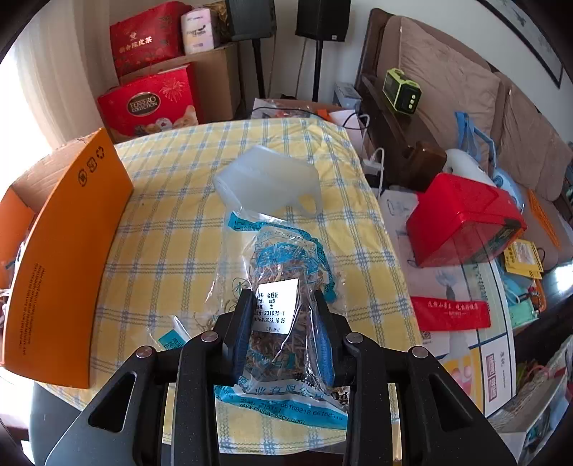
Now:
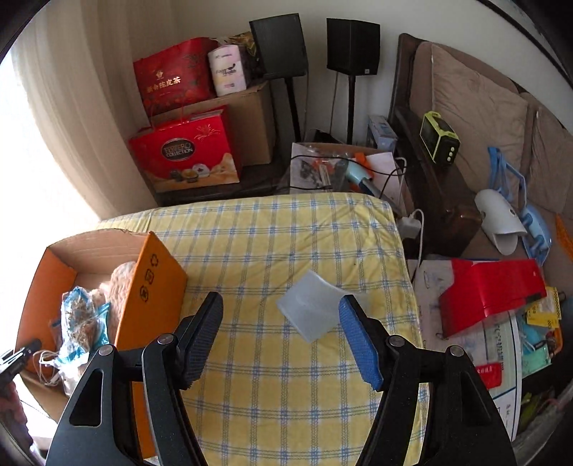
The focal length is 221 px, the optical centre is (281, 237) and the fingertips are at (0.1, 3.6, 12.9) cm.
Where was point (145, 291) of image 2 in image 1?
[85, 177]
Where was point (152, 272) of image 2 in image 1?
[95, 162]
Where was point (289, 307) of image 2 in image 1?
[229, 177]
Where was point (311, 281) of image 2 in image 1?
[258, 153]
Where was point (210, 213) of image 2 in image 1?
[164, 138]
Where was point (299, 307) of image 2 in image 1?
[242, 177]
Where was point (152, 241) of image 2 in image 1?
[101, 135]
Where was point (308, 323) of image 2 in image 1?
[251, 194]
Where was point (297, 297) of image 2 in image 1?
[240, 168]
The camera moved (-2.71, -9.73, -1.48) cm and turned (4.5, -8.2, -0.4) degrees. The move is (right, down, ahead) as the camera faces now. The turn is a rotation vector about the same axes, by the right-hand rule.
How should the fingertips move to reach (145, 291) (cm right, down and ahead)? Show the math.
Same point in image 1: (85, 177)
Lens distortion: too large to triangulate
Estimated depth ≈ 17.8 cm
Right of the camera ≈ -13.0 cm
Down from the camera ≈ 5.2 cm
From the fingertips = (right, down, depth) - fingertips = (-13.0, 5.2, 17.8) - (0.1, 3.6, 12.9) = (-13.1, 1.6, 4.9) cm
If I closed now, would that point be between the fingertips? no
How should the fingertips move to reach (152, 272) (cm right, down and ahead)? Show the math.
Same point in image 1: (95, 162)
Lens distortion: too large to triangulate
Estimated depth ≈ 19.2 cm
Right of the camera ≈ -13.0 cm
Down from the camera ≈ 3.5 cm
From the fingertips = (right, down, depth) - fingertips = (-13.0, 3.5, 19.2) - (0.1, 3.6, 12.9) = (-13.1, -0.1, 6.3) cm
If I closed now, would that point be between the fingertips? no
